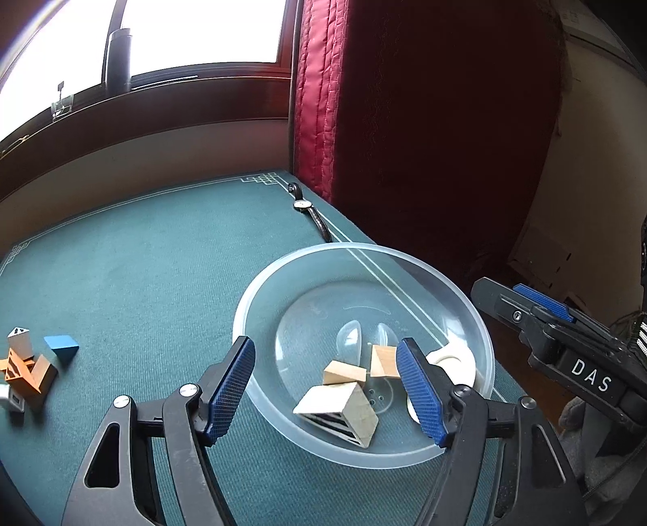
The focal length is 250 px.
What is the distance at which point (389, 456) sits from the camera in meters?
0.11

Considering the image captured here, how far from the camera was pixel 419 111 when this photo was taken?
1.241 feet

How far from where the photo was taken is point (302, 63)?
0.37 m

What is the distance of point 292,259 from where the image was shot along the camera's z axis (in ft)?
0.80

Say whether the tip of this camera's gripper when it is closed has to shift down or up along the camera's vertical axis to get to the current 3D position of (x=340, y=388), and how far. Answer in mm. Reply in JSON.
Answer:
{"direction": "down", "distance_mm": 43}

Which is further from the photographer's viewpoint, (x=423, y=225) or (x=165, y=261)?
(x=423, y=225)

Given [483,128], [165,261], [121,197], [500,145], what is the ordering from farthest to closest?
[500,145], [483,128], [121,197], [165,261]

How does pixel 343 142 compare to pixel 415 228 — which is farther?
pixel 415 228

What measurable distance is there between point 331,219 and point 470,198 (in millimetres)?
531

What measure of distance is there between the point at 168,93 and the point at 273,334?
1.772 ft

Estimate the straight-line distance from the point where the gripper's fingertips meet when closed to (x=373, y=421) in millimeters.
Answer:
83

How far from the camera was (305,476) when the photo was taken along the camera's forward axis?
12.6 cm

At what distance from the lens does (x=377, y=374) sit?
175mm

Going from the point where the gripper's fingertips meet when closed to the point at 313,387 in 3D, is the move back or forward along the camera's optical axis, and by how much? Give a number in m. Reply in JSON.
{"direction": "forward", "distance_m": 0.042}

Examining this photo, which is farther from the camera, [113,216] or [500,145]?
[500,145]

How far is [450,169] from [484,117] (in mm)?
210

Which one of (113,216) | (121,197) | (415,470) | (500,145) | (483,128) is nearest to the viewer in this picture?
(415,470)

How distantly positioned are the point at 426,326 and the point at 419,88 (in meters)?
0.42

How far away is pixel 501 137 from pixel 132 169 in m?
1.04

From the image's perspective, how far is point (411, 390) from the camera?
3.64 inches

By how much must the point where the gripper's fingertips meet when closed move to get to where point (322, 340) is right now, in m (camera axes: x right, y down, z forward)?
(-0.001, 0.024, 0.086)

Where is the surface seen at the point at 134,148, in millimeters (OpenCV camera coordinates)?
(-413, -274, 374)

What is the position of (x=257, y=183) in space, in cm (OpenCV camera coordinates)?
(-13.5, -18.3, 47.4)

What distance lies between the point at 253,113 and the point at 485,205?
80.8cm

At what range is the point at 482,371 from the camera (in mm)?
167

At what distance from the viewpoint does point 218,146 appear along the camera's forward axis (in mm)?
480

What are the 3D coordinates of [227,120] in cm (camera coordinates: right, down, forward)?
(-21.9, -34.7, 45.6)
